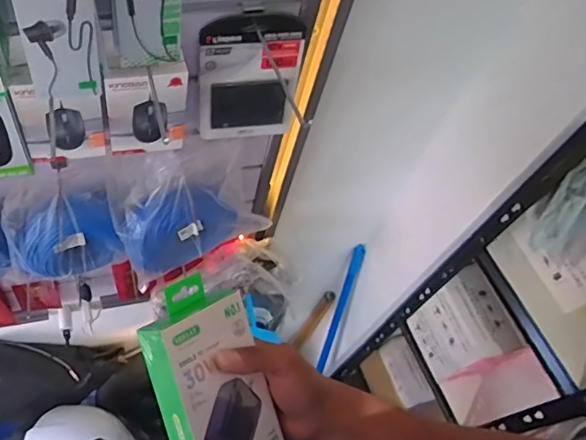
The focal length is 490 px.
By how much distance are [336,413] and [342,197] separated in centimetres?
80.5

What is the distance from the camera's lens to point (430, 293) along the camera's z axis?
1.107m

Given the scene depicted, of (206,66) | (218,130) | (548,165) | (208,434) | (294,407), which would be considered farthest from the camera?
(548,165)

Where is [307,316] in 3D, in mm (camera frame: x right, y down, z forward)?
(28, 296, 1569)

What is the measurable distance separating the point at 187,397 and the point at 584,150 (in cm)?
61.5

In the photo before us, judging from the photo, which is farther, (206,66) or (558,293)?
(558,293)

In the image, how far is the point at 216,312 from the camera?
0.414 metres

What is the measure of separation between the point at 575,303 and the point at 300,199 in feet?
2.041

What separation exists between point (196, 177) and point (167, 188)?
48 mm

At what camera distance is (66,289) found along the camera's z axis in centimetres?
98.5

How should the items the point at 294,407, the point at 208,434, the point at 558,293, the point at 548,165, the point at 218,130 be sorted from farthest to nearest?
the point at 558,293 > the point at 548,165 > the point at 218,130 > the point at 294,407 > the point at 208,434

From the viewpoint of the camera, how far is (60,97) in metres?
0.501

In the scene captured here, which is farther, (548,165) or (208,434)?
(548,165)

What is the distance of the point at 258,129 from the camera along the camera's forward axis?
697 mm

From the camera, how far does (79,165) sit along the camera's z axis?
64.5 cm

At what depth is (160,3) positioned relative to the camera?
421 millimetres

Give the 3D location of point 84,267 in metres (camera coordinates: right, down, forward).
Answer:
(-0.350, 0.080, 0.772)

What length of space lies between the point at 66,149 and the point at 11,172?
8.4 centimetres

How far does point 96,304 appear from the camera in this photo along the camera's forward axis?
1.059 meters

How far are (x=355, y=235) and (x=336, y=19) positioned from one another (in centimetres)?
73.8

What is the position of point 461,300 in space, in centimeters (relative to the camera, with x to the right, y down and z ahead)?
(31.3, 15.3, 105.1)

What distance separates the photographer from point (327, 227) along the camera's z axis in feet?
4.293

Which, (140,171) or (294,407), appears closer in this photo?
(294,407)
